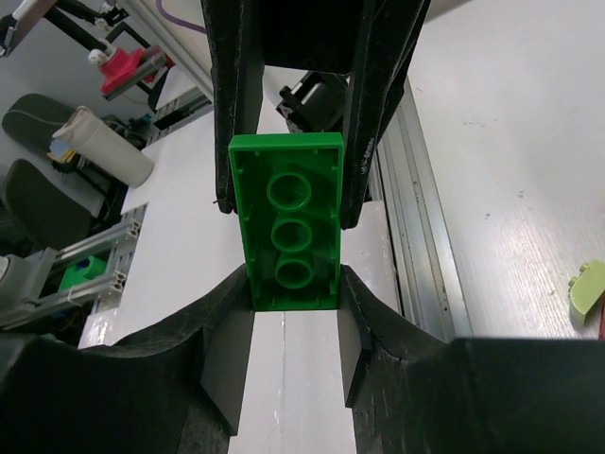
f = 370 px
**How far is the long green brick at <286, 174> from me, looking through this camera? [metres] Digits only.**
0.10

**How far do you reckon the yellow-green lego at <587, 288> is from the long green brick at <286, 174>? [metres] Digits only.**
0.31

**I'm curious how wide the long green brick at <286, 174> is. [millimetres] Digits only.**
31

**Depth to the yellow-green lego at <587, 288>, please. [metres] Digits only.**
0.30

